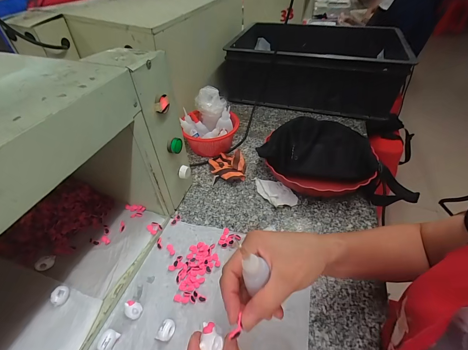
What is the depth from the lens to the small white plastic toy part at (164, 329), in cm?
33.4
